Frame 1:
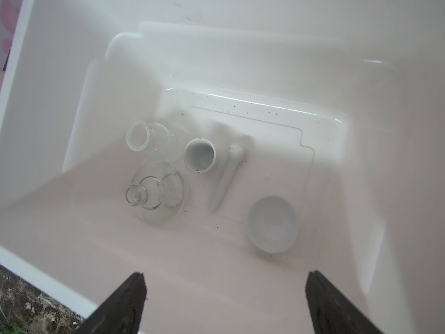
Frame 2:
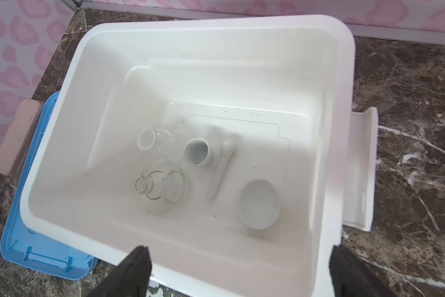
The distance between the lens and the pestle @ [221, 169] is 0.357 metres.
